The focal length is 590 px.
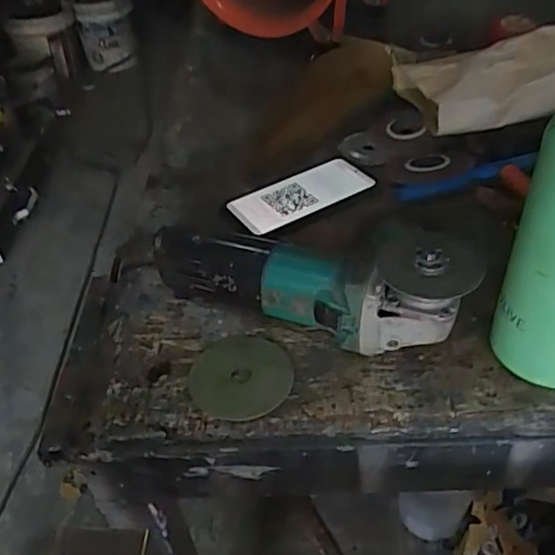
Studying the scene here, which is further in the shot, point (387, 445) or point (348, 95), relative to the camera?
point (348, 95)

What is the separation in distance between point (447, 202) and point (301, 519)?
0.715m

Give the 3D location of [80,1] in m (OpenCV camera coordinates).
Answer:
(-0.694, -0.971, 2.064)

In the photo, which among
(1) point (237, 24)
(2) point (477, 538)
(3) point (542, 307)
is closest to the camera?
(3) point (542, 307)

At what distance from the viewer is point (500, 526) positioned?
95.0 centimetres

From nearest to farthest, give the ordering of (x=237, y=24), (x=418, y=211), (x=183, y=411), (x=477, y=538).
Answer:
(x=183, y=411)
(x=418, y=211)
(x=237, y=24)
(x=477, y=538)

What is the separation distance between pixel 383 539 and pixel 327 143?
75.8cm

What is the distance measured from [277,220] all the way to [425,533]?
75.4 centimetres

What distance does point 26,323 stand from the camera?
1432mm

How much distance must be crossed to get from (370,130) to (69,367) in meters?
0.435

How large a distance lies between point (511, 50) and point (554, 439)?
0.450 m

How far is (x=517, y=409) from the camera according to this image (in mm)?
434

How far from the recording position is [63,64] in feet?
7.223

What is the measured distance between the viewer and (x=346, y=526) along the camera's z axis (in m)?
1.109

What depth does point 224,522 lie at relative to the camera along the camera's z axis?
1079 millimetres

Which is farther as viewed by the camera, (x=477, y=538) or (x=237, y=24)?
(x=477, y=538)

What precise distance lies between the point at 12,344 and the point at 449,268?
4.108 ft

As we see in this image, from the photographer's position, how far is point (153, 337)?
1.629 ft

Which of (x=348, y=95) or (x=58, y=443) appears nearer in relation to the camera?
(x=58, y=443)

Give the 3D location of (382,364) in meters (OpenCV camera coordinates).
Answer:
(0.084, 0.070, 0.471)

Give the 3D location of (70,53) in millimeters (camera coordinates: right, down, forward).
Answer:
(-766, -830, 2174)

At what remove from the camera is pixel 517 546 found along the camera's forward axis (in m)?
0.911

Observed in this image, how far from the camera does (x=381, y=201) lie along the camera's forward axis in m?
0.620
